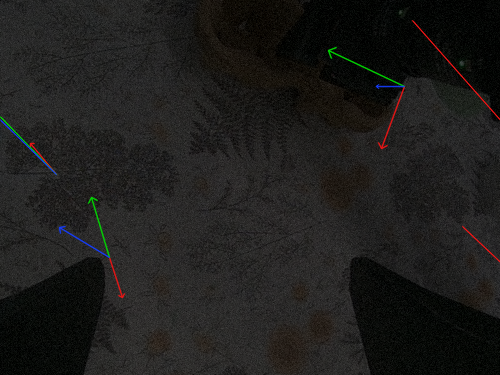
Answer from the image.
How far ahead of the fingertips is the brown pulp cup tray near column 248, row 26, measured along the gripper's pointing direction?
12.6 in.

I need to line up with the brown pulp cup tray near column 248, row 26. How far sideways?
Right: 0.6 in.

